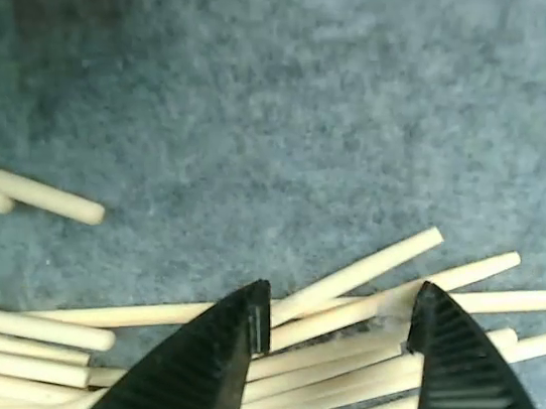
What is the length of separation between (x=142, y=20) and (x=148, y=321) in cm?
8.1

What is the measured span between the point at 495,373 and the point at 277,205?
0.061m

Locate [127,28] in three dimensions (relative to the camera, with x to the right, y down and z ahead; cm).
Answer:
(-3.0, -3.7, 9.8)

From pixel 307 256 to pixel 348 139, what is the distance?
0.034 metres

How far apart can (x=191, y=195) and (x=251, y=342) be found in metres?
0.039

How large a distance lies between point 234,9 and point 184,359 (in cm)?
7.3

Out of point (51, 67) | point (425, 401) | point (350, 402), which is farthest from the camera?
point (350, 402)

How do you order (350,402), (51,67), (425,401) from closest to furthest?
(425,401) → (51,67) → (350,402)

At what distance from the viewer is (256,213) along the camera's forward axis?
0.382 feet

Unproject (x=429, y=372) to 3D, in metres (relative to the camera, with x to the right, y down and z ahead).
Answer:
(0.031, 0.033, 0.089)

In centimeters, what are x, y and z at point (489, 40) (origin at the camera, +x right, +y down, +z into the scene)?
(4.6, -3.5, 9.4)

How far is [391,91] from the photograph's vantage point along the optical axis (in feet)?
0.329

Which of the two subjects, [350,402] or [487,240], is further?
[350,402]

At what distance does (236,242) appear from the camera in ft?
0.396

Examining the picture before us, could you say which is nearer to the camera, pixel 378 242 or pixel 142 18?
pixel 142 18

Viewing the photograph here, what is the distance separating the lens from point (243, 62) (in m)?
0.100

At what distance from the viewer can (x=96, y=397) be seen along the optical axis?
0.473ft

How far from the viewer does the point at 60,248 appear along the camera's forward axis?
0.124 m

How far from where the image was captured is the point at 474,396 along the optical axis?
0.267ft

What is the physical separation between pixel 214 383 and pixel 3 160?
0.074 metres

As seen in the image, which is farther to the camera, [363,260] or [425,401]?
[363,260]

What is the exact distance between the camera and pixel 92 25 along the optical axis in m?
0.098

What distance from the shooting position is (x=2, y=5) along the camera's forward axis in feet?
0.319
